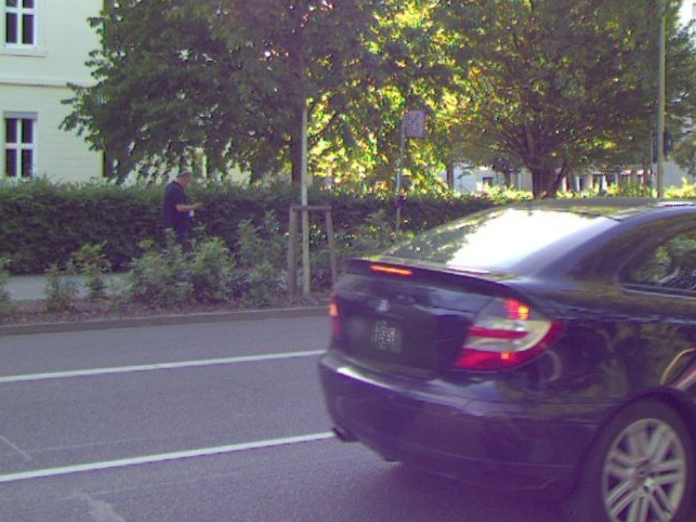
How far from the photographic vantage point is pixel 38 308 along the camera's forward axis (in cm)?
1240

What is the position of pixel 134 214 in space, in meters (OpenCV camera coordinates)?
(-3.82, -0.80, 19.17)

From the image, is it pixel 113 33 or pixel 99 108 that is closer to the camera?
pixel 99 108

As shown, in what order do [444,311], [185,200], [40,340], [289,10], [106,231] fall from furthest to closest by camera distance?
[106,231]
[185,200]
[289,10]
[40,340]
[444,311]

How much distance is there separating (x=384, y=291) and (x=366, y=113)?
68.2ft

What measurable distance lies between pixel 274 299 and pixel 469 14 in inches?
782

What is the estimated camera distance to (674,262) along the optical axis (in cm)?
465

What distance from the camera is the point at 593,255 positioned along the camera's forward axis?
5.60m

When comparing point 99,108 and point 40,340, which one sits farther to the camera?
point 99,108

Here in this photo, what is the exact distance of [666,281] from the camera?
15.6ft

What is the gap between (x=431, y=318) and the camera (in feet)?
13.4

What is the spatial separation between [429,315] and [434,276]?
0.23m

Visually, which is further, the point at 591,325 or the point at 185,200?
the point at 185,200

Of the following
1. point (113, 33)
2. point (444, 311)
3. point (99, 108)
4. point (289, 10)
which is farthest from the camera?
point (113, 33)

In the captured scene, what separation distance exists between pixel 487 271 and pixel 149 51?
19.2 m

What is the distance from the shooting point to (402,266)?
4.24 m

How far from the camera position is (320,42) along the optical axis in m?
14.9

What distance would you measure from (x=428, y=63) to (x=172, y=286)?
10057 millimetres

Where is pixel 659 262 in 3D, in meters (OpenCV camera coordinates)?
(1.39, 0.01, 4.75)

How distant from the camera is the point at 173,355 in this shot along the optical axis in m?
9.54

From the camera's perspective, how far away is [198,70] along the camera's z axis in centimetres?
2170

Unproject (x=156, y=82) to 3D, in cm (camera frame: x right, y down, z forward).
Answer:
(-411, -366, 2267)

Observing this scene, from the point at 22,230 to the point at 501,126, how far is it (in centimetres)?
1489
